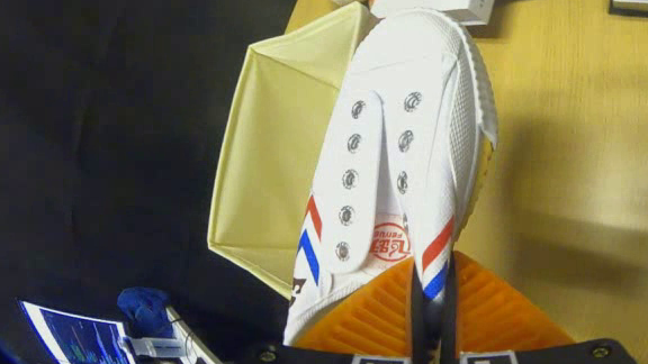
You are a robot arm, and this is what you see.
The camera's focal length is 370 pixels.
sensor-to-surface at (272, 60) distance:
41.9 centimetres
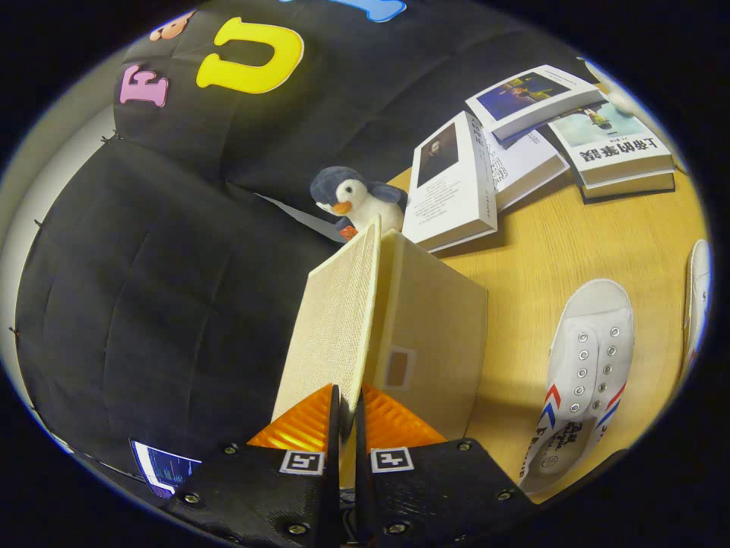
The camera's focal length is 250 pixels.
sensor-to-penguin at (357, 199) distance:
42.9 centimetres
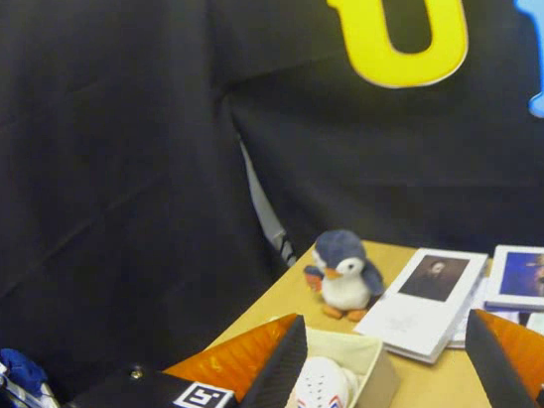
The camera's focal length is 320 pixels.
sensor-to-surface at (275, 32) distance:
81.5 centimetres
